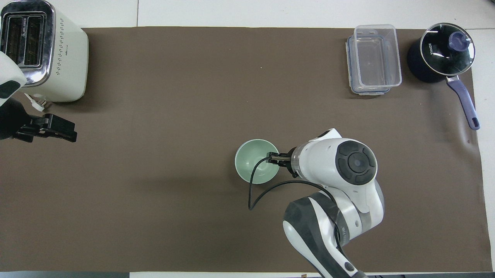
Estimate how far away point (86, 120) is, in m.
0.87
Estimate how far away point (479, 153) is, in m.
0.85
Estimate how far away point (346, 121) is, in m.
0.87
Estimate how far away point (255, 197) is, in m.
0.84
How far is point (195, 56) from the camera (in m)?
0.89
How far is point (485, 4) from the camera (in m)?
0.91
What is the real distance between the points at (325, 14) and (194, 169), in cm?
68.6
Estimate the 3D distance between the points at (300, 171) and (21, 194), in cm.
88.9
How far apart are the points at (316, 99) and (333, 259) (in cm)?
58.1
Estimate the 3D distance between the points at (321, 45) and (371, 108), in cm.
26.7
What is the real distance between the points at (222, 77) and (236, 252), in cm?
56.1
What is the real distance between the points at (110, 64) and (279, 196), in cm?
70.7
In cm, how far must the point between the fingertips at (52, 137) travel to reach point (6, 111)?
15.1
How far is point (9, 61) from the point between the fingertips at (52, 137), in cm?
20.5
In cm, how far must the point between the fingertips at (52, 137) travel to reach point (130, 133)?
31.3
